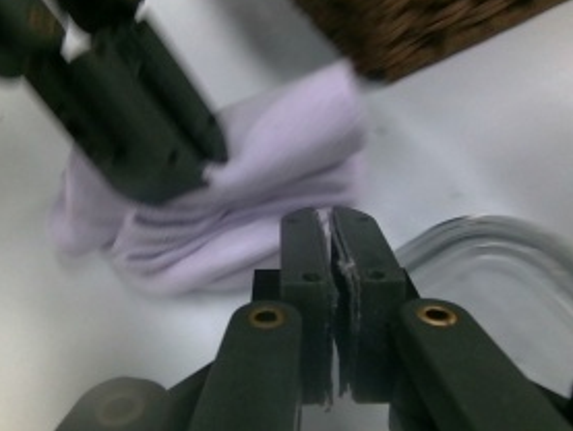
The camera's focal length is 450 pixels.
**Question:** So how far away from us is pixel column 1, row 104 in this picture?
[A] 71 cm
[B] 19 cm
[C] 37 cm
**Answer:** B

**Question:** Tell me how far into the scene the folded lavender cloth at column 280, row 146 sits, measured from the camera.
[A] 4 cm
[B] 7 cm
[C] 10 cm
[D] 5 cm
**Answer:** C

**Question:** Which object lies further away from the lens, pixel column 336, row 36 or pixel column 272, row 150?
[A] pixel column 272, row 150
[B] pixel column 336, row 36
**Answer:** B

